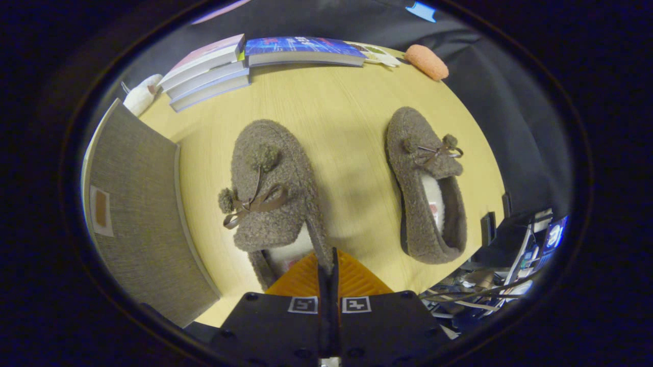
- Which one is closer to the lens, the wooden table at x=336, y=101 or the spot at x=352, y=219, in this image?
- The spot at x=352, y=219.
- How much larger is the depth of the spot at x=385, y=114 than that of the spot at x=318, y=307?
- About 7.7 inches.
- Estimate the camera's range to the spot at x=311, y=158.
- About 8.2 inches.
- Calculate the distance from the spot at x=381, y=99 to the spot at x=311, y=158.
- About 8.2 inches.
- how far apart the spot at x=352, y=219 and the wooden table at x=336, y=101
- About 8.6 inches.
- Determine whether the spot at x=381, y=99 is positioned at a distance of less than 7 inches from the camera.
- No.
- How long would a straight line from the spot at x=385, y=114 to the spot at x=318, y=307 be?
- About 12.2 inches.
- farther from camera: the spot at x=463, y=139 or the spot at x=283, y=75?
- The spot at x=463, y=139.
